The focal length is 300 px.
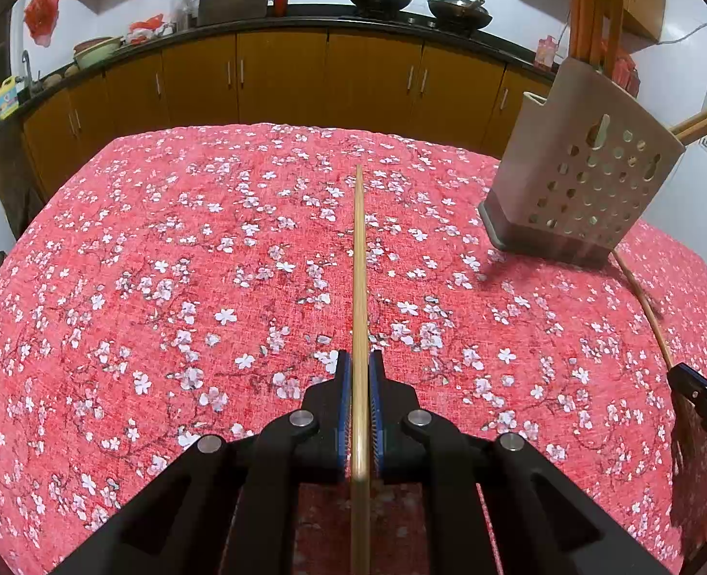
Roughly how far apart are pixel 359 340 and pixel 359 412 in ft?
0.103

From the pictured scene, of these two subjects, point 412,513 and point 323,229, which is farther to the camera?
point 323,229

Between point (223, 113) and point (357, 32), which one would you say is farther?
point (223, 113)

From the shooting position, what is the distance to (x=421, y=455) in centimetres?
6.3

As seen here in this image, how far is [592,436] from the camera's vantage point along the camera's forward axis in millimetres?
109

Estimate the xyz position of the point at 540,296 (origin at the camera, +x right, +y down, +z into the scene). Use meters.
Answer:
(0.122, 0.006, 0.168)

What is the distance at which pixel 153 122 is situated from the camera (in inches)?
40.99

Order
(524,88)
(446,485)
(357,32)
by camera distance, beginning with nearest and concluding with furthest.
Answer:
(446,485) → (357,32) → (524,88)

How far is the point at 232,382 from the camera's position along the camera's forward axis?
0.384 feet

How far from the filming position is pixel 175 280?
0.480ft

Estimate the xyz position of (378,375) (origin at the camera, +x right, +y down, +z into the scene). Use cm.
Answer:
(0.8, 2.9, 9.5)

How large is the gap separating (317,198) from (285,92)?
1.145m

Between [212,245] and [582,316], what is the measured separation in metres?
0.249

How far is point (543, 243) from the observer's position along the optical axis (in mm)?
187

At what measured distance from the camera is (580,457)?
10.2 centimetres

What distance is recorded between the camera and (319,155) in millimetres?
244

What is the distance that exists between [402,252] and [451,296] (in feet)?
0.131

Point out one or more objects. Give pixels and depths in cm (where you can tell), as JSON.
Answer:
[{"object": "wooden chopstick", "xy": [359, 271], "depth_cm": 14.4}, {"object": "beige perforated utensil holder", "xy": [582, 174], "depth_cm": 13.7}, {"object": "red bottle", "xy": [280, 0]}, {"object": "red floral tablecloth", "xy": [166, 286], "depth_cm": 14.3}, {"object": "cutting board", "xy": [234, 0]}]
